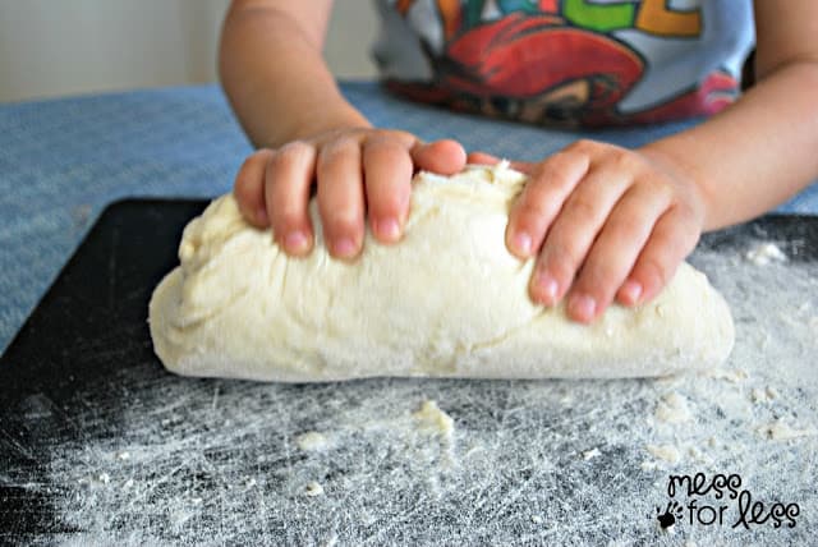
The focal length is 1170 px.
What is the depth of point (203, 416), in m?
0.422
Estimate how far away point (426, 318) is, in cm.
41.3
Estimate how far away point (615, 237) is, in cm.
41.2
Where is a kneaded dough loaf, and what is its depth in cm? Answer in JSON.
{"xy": [410, 302], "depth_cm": 41.1}
